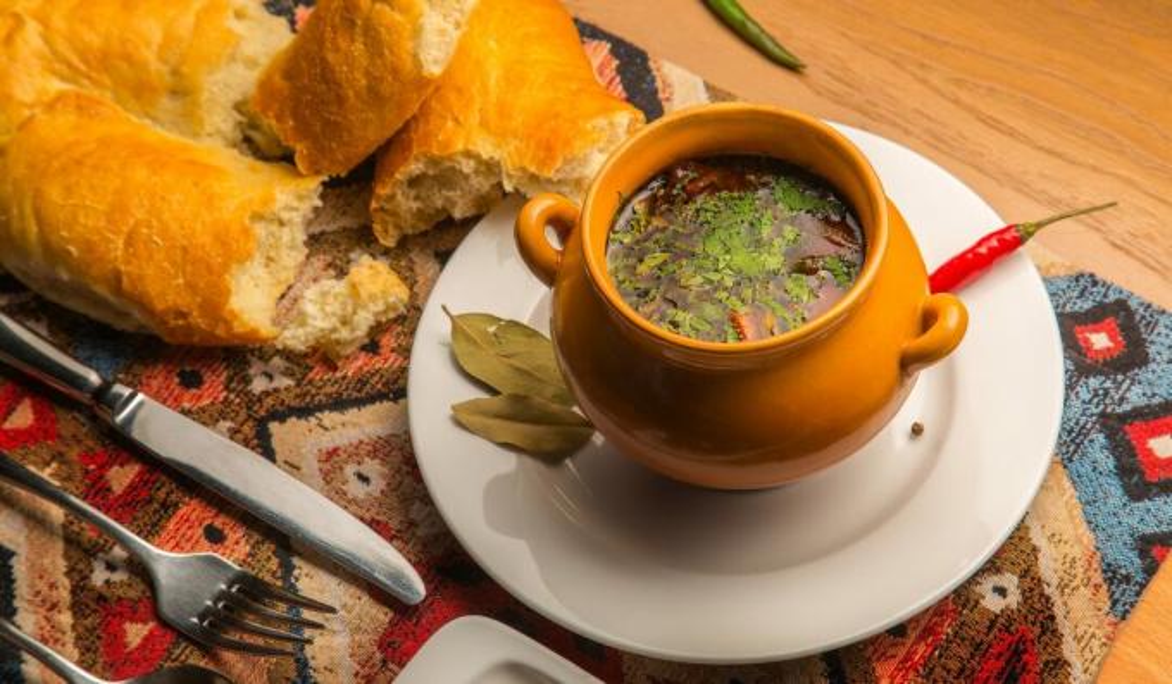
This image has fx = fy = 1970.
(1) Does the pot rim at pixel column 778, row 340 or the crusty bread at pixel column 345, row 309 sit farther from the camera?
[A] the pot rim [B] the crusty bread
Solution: [B] the crusty bread
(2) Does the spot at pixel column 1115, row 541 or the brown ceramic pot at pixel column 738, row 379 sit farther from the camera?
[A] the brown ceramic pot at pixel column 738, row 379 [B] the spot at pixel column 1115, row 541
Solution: [B] the spot at pixel column 1115, row 541
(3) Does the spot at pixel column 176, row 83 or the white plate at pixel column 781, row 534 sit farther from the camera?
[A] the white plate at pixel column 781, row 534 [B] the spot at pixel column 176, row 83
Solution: [B] the spot at pixel column 176, row 83
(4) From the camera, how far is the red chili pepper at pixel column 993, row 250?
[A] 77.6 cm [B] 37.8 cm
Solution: [A] 77.6 cm
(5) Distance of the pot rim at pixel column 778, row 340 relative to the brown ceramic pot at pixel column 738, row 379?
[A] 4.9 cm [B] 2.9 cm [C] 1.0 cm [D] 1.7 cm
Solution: [B] 2.9 cm
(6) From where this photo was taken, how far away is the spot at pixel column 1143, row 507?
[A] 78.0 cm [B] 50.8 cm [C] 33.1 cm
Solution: [A] 78.0 cm
